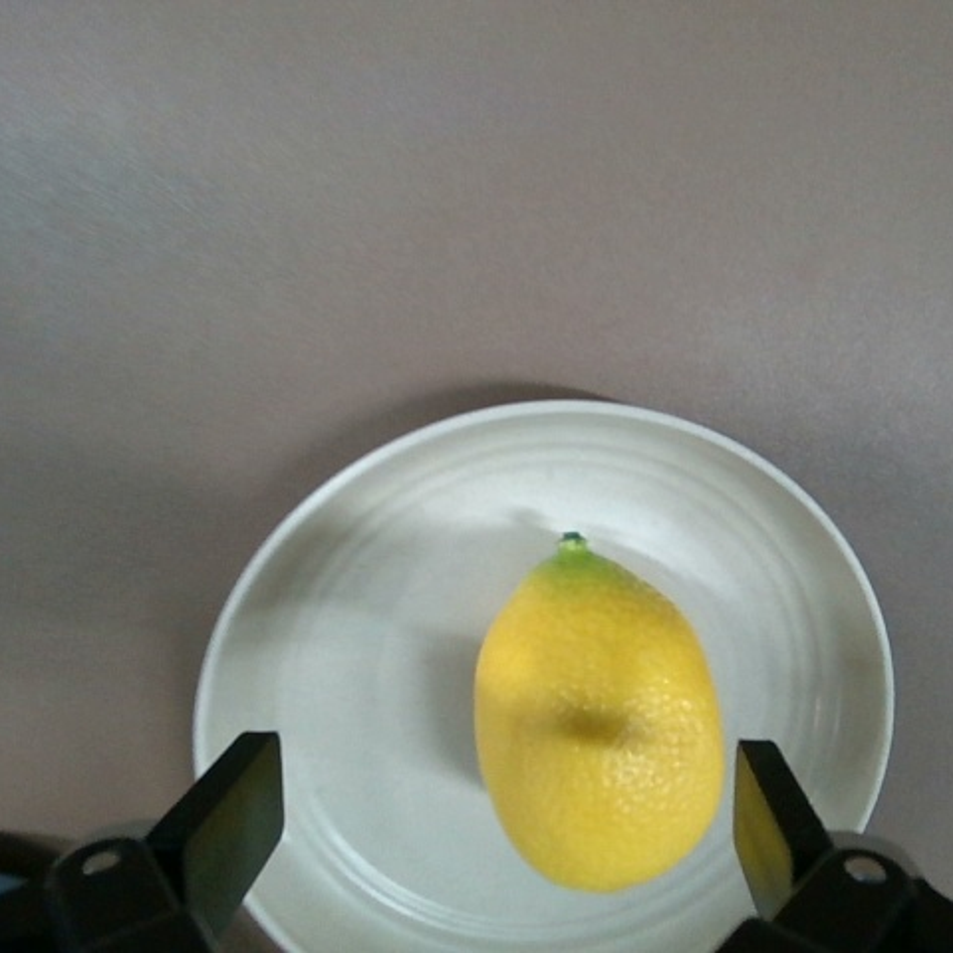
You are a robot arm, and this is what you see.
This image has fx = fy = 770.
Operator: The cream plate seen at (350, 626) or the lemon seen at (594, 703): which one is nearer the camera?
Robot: The lemon
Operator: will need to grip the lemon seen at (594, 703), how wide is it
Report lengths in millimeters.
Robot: 70 mm
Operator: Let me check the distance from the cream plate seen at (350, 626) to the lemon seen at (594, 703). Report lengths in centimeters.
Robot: 8.0 cm
